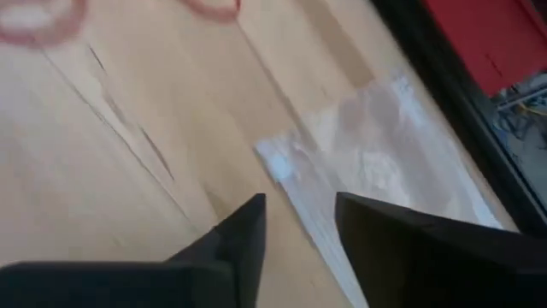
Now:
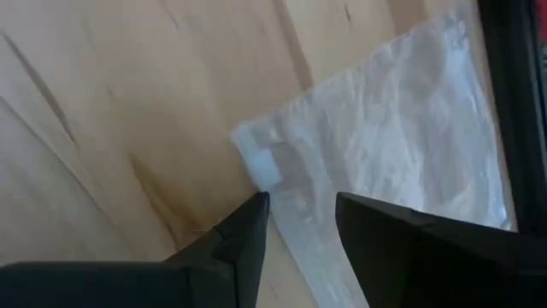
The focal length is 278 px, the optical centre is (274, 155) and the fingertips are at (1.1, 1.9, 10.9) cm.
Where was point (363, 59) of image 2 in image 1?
[333, 105]
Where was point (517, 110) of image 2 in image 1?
[469, 129]
